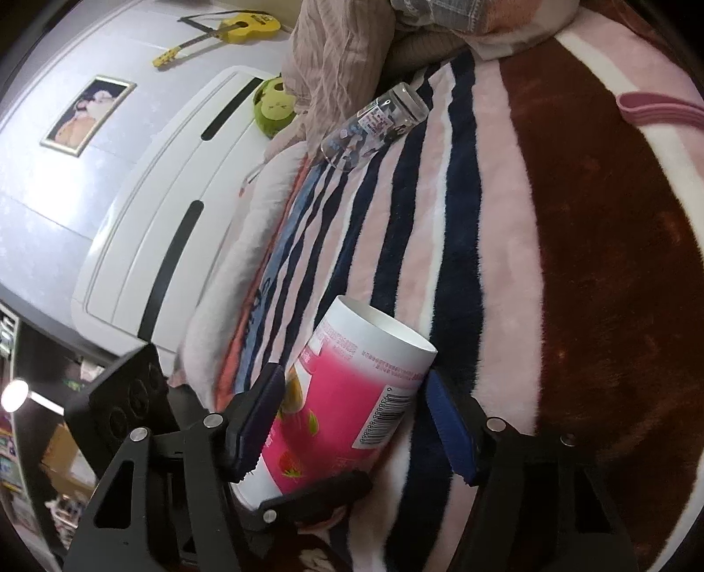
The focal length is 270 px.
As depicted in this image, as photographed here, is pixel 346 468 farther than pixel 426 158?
No

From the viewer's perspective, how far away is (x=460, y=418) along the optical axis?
0.077 m

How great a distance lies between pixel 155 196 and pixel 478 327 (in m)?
1.079

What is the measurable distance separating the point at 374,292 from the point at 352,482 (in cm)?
13.8

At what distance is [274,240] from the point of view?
53.3 cm

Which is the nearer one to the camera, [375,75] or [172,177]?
[375,75]

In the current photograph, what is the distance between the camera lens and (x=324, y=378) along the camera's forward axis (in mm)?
104

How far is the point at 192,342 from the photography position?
0.438 metres

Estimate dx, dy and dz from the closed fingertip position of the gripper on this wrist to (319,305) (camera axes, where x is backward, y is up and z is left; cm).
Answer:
(-13.2, 3.1, 3.1)

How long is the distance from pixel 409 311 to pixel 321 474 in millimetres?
106

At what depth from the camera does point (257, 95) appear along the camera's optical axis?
903 millimetres

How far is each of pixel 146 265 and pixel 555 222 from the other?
1012 millimetres

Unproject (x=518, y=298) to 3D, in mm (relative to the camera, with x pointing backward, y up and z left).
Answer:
(-99, 1, -71)

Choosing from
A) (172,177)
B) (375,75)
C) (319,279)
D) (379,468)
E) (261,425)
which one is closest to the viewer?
(261,425)

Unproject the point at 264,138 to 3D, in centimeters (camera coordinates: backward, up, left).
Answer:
(-96.8, 69.3, 37.2)

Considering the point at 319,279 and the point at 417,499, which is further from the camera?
the point at 319,279

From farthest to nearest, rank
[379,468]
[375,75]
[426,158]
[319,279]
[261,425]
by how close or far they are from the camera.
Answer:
[375,75], [319,279], [426,158], [379,468], [261,425]

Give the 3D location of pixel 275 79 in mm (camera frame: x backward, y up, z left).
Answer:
(-912, 1028, 353)

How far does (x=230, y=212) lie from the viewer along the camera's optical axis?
88.8cm

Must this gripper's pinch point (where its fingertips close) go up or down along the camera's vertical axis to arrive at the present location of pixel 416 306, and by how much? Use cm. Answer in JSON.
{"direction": "up", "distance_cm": 3.3}

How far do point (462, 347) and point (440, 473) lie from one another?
0.201 ft

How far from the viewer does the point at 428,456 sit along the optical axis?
11.2cm

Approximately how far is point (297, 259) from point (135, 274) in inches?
28.89

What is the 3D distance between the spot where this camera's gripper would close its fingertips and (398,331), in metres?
0.034

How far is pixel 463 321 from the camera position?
123 mm

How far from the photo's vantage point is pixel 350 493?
0.321 feet

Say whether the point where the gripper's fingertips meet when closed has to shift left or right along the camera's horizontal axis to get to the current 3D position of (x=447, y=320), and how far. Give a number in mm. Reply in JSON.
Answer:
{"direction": "right", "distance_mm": 48}
